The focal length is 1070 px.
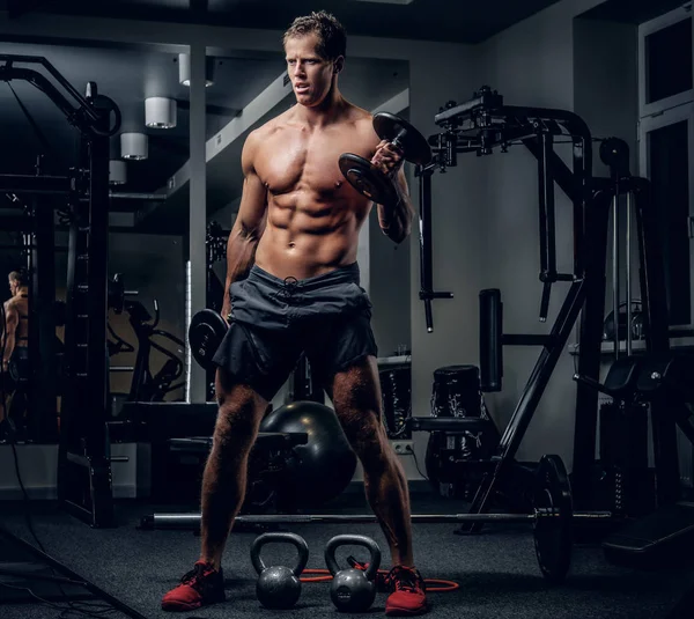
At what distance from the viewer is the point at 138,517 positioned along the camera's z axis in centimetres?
503

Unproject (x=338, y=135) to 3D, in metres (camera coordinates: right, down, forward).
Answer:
(-0.02, -0.45, 2.79)

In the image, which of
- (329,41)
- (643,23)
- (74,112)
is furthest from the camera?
(643,23)

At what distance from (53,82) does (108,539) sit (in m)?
4.39

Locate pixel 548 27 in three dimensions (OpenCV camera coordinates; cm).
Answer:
(113, -159, 602)

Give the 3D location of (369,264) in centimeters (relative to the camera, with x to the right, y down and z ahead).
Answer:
(18, -36, 852)

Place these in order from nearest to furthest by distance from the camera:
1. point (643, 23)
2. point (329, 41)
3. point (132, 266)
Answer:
point (329, 41)
point (643, 23)
point (132, 266)

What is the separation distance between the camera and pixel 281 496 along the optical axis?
4793 millimetres

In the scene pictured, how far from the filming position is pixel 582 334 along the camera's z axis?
13.7 ft

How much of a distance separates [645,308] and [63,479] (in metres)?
2.88

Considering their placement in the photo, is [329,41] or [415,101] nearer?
[329,41]

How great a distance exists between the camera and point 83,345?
484cm

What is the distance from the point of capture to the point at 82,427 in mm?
4902

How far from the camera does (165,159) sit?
10.8 meters

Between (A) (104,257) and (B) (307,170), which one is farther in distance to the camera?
(A) (104,257)

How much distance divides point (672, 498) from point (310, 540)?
4.52 feet

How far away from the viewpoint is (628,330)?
13.9 ft

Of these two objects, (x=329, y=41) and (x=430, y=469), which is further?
(x=430, y=469)

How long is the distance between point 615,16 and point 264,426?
2.91 m

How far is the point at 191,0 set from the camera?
5.86 m

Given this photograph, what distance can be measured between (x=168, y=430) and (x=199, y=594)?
9.92 feet

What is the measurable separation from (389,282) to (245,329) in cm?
582

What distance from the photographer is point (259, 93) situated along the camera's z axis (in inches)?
324
